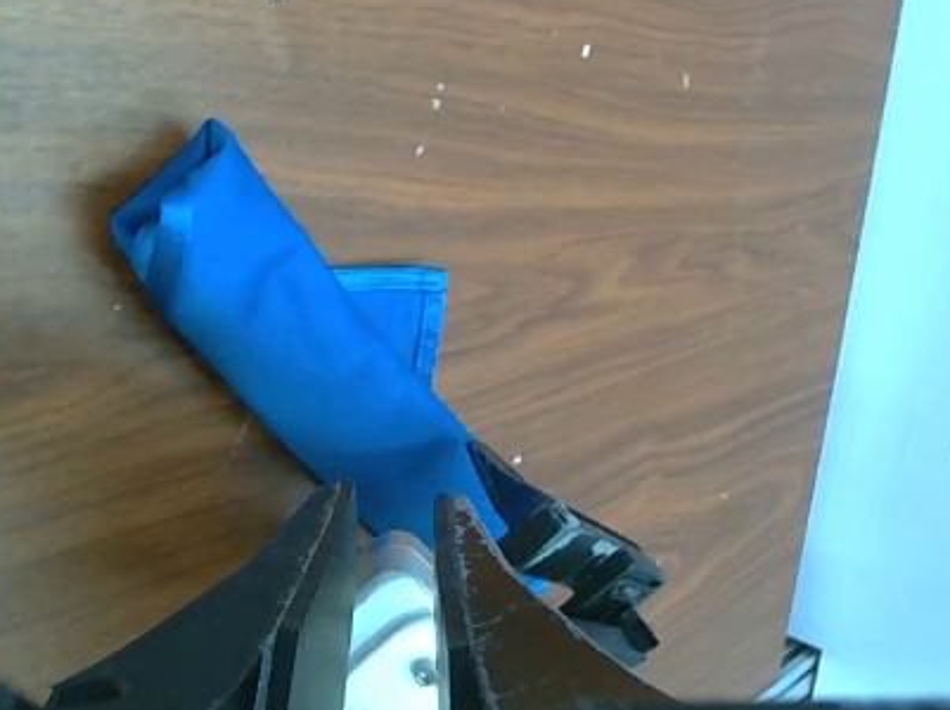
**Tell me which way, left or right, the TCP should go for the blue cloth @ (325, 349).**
left

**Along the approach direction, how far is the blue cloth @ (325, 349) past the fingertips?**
roughly 13.5 centimeters

